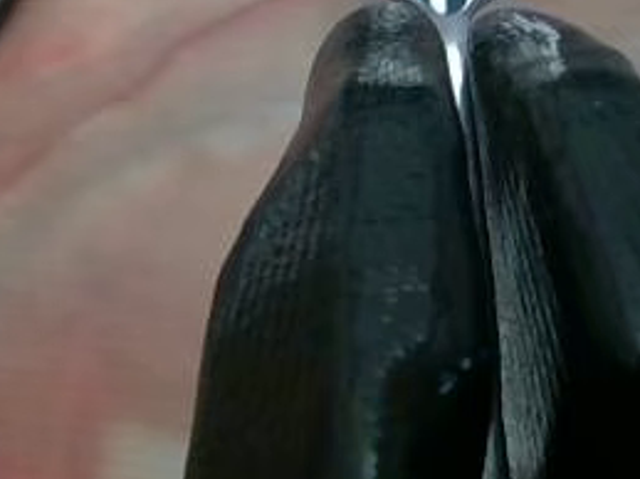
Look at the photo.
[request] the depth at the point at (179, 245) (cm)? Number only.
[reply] 11.5
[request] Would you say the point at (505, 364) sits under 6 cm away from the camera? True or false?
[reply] false
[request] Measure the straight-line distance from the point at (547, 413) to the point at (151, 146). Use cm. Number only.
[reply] 6.9
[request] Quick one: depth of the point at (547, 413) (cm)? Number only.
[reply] 6.8
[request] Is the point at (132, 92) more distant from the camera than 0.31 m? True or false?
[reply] false
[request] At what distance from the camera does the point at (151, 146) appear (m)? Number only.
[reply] 0.123
